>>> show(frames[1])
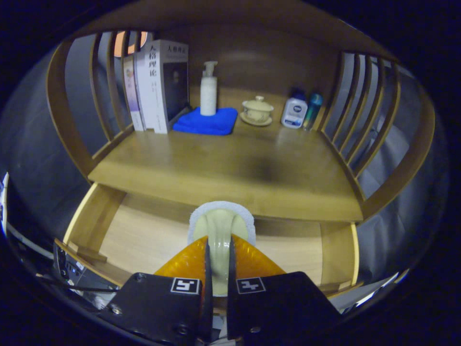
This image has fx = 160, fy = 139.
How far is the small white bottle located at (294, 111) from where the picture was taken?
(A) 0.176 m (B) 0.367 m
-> B
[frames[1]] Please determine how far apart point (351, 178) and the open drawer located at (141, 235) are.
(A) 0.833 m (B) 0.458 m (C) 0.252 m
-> B
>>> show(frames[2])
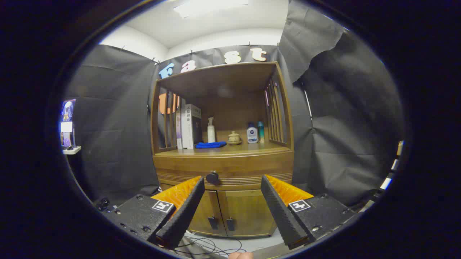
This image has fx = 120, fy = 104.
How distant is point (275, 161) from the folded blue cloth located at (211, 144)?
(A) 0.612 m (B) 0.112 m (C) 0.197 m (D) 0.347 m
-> D
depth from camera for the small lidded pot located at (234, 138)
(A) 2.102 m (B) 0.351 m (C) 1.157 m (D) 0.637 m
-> D
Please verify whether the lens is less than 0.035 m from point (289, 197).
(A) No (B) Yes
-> A
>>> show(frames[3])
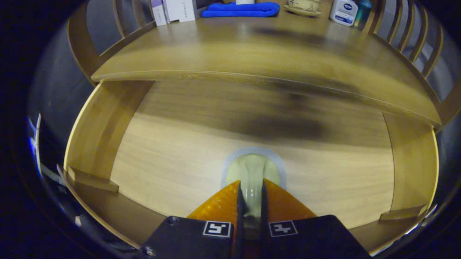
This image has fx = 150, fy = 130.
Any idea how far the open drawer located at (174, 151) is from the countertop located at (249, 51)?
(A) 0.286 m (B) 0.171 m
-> B
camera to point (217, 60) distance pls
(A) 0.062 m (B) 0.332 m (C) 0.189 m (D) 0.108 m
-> D
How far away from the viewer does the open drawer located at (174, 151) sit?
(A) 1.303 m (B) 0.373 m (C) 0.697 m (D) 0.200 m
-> D
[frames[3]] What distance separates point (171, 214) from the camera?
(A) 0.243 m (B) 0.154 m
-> B
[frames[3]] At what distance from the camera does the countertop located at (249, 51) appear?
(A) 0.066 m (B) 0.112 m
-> B
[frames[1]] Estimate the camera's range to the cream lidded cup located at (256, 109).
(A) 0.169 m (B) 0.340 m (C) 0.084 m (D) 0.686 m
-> B
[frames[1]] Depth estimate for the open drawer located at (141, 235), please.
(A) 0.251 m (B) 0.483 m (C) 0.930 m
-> A
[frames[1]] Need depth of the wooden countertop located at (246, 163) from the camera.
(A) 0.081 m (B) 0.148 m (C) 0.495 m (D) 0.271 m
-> D
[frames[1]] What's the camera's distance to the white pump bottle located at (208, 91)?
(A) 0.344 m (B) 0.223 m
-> A
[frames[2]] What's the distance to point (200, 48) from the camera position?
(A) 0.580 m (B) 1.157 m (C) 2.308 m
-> B
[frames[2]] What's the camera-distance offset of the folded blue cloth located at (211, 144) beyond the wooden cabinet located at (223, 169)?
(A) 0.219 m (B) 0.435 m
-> A
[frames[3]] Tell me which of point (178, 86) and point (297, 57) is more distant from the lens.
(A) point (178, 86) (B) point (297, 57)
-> A
